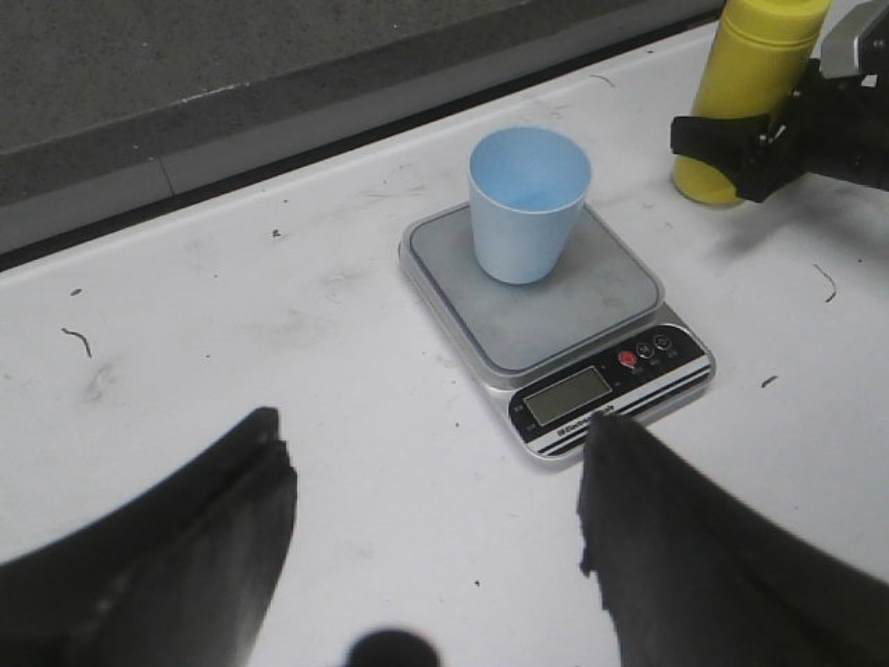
What is the 3D position of the cup relative to the camera, given as x, y, z in mm with axes x right, y down, z forward? Answer: (54, -84, 439)
Give the position of the bottle in the camera frame (x right, y down, z forward), in mm. Answer: (207, -169, 445)
